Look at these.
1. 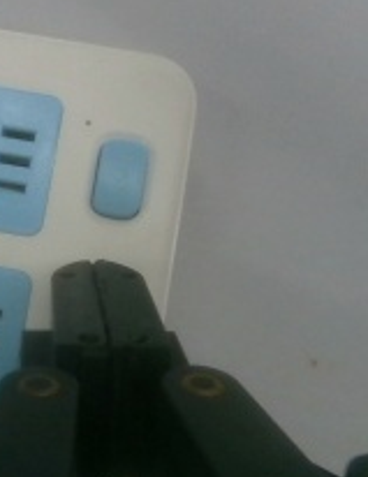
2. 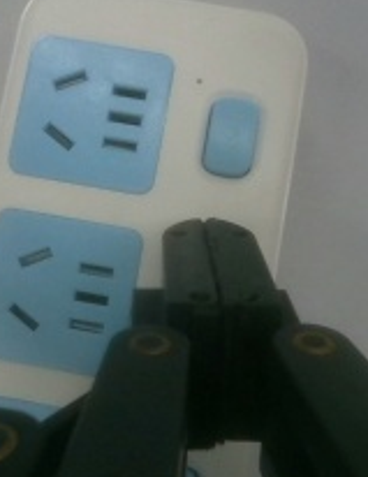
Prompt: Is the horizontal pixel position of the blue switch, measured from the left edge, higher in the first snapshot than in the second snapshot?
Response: no

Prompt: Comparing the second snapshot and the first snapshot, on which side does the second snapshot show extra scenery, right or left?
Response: left

